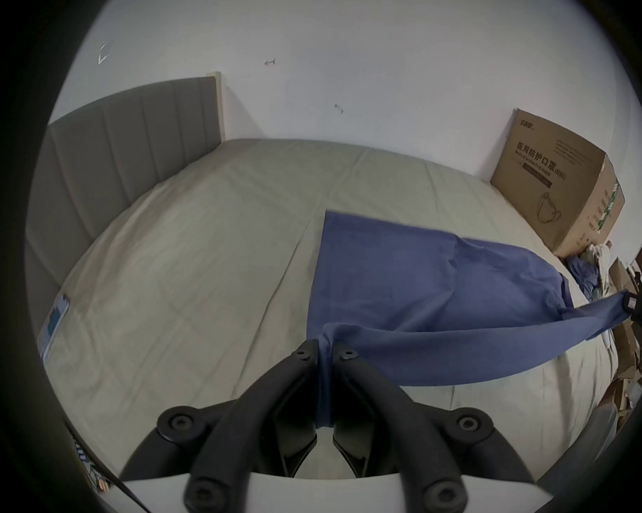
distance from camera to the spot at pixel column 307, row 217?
Estimated at 0.383 metres.
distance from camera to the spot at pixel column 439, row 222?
Estimated at 0.418 metres.
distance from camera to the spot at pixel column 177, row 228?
Estimated at 0.340 metres.
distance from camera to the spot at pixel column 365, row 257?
Estimated at 0.289 metres.
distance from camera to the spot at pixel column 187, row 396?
Estimated at 0.150 metres.
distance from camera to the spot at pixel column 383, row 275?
Estimated at 0.267 metres.
